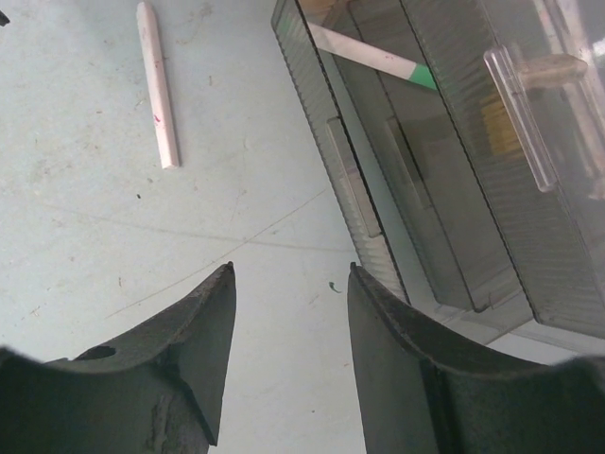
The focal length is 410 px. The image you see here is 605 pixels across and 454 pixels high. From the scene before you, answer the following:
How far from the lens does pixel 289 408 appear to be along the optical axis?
314mm

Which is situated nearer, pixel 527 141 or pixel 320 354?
pixel 527 141

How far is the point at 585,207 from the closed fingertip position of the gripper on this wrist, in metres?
0.151

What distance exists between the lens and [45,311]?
0.276 m

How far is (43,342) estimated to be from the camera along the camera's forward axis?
10.83 inches

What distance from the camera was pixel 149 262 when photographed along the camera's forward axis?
0.966ft

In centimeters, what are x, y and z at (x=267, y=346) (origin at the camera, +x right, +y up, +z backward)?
(-2.7, -9.2, -31.2)

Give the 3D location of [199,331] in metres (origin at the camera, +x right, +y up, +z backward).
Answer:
(-0.023, -0.023, -0.090)

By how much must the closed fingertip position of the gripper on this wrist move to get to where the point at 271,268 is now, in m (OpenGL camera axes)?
(-0.020, -0.015, -0.167)

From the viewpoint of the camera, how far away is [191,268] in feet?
0.989

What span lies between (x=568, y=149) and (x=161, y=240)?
0.845ft

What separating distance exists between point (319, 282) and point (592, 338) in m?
0.178

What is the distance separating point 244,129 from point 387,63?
0.379 feet

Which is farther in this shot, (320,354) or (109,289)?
(320,354)

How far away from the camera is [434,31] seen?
0.721 ft

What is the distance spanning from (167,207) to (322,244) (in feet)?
0.401

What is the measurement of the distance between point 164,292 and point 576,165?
266mm

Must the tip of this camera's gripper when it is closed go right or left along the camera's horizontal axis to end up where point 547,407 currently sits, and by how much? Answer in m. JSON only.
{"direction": "right", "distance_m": 0.028}

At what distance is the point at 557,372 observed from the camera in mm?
38

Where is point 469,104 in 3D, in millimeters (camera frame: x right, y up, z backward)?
(89, 65, -218)

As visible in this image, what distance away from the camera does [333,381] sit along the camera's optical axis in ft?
1.060

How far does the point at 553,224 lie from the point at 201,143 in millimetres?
235

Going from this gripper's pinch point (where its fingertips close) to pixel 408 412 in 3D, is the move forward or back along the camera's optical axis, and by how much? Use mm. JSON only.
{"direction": "back", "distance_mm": 78}

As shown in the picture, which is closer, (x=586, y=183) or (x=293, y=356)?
(x=586, y=183)

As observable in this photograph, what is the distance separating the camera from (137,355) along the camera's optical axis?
7.1cm
